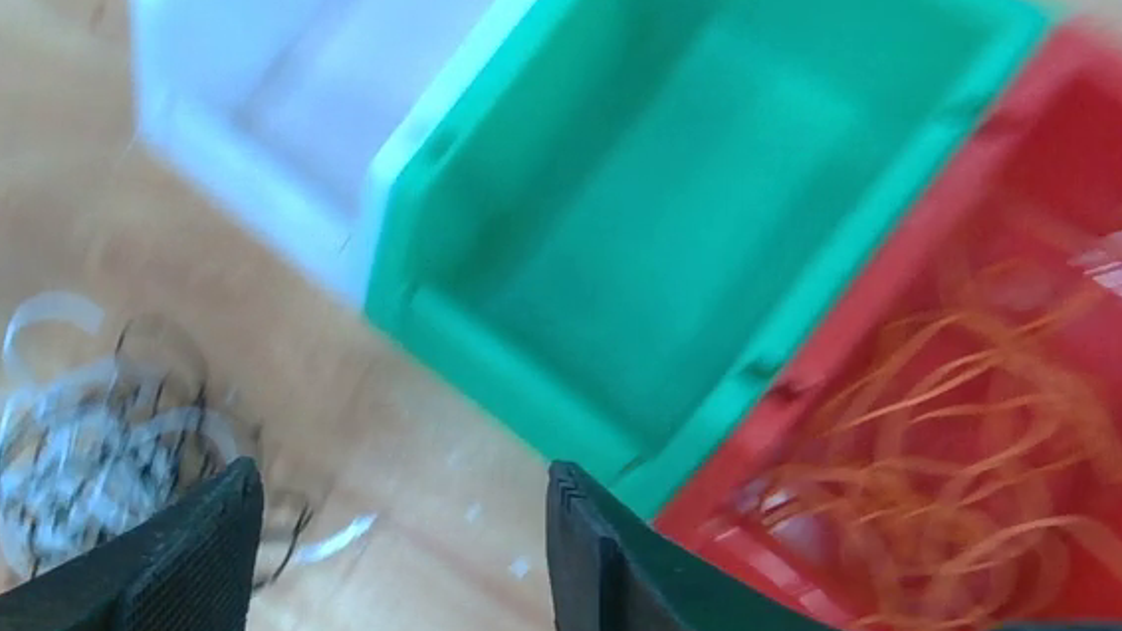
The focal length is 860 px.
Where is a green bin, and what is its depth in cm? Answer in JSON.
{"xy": [742, 78], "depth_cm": 31.7}
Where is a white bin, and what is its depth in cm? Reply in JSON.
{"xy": [328, 12], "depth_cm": 35.7}
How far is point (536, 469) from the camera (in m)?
0.32
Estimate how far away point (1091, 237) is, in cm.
27.5
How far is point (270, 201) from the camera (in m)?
0.31
